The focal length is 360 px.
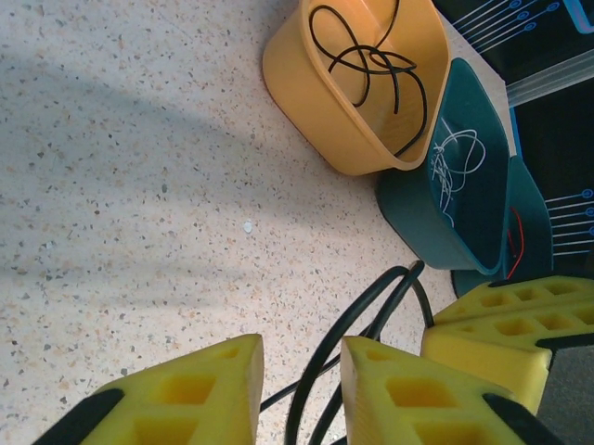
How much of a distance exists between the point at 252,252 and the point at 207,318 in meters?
0.056

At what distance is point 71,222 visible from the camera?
184mm

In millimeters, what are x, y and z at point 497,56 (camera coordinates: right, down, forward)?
(397, -328, 705)

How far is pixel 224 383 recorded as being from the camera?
0.066m

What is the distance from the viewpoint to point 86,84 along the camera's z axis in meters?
0.201

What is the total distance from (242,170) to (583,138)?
0.760 meters

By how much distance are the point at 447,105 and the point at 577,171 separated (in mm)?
418

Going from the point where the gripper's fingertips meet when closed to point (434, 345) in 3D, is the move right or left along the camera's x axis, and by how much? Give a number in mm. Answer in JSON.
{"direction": "right", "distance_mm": 47}

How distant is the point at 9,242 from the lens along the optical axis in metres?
0.166

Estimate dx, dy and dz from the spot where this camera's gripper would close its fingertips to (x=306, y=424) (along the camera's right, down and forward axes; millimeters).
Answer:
(6, 111, 165)

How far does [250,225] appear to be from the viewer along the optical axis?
25.9cm

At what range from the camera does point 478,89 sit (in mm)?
454

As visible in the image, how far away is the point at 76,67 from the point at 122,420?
209 millimetres

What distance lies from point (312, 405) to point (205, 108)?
22.8 centimetres

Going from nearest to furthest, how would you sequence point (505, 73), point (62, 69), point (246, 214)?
point (62, 69) → point (246, 214) → point (505, 73)

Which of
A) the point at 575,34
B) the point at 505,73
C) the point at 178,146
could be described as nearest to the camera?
the point at 178,146

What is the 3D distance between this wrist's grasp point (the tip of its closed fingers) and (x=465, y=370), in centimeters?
6.2

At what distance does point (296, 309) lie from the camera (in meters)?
0.272

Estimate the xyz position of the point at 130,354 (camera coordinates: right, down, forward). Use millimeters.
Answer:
(-89, 71, 191)

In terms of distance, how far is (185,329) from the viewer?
8.40 inches

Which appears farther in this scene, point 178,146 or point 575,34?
point 575,34

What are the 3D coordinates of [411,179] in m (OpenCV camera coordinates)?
(0.103, -0.038, 0.326)

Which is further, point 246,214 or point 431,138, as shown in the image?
point 431,138

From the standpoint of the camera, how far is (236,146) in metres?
0.263

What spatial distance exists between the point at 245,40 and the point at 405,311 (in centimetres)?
29.1

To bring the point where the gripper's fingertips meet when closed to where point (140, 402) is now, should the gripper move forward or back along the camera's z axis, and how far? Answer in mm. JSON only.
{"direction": "back", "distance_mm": 33}
